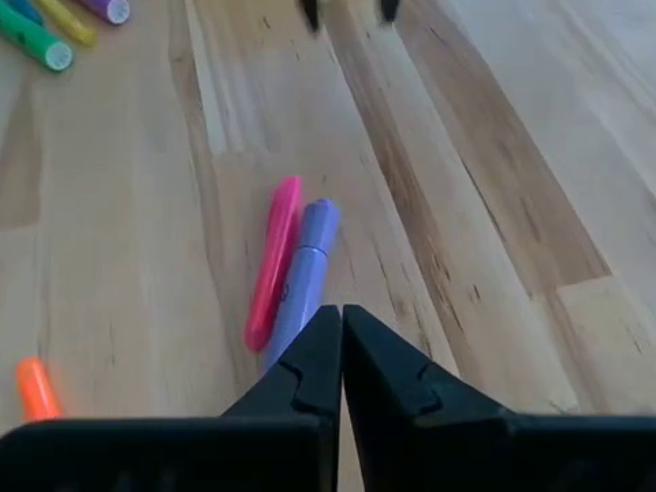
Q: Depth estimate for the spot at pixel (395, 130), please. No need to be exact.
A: about 10 inches
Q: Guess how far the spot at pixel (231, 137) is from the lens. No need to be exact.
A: about 10 inches
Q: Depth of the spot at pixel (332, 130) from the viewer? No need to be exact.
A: about 10 inches
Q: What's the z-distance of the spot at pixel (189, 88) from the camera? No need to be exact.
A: about 10 inches
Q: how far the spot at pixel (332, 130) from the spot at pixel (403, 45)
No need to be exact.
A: about 3 inches
